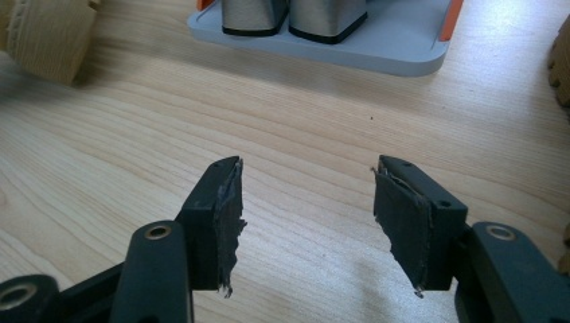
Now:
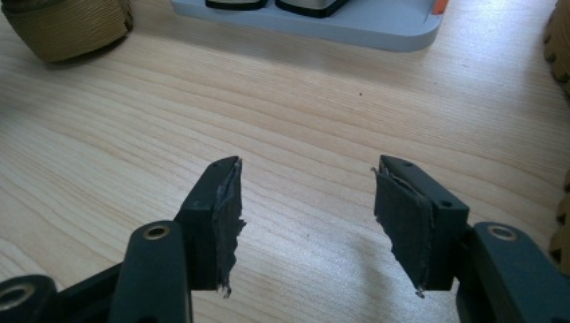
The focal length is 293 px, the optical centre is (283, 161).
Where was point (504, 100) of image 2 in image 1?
[510, 124]
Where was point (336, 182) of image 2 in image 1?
[350, 204]
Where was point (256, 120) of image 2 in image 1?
[272, 143]
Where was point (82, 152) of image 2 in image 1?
[108, 173]
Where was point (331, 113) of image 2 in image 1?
[343, 137]
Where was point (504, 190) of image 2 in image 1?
[512, 213]
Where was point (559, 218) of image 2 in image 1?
[566, 242]
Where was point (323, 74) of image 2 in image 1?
[335, 98]
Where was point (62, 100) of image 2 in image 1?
[89, 122]
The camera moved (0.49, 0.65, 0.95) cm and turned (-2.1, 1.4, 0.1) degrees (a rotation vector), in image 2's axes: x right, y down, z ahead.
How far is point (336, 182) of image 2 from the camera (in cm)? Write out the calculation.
In image 1: (350, 204)
Lens distortion: small
Without the rotation = (350, 204) rotated by (2.1, -1.4, -0.1) degrees = (342, 193)
Shift in y = 193 - 182 = 11 px
Pixels from centre = 193 - 161 = 32 px
Depth = (focal length * move down - pixels from centre * move ahead) / shift = (293 * 0.65 - 32 * 0.95) / 11 = (190.45 - 30.4) / 11 = 160.05 / 11 = 14.6 cm
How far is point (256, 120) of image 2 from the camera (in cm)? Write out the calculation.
In image 1: (272, 143)
Lens distortion: small
Without the rotation = (272, 143) rotated by (2.1, -1.4, -0.1) degrees = (265, 132)
Shift in y = 132 - 120 = 12 px
Pixels from centre = 132 - 161 = -29 px
Depth = (focal length * move down - pixels from centre * move ahead) / shift = (293 * 0.65 - (-29) * 0.95) / 12 = (190.45 - (-27.55)) / 12 = 218 / 12 = 18.2 cm
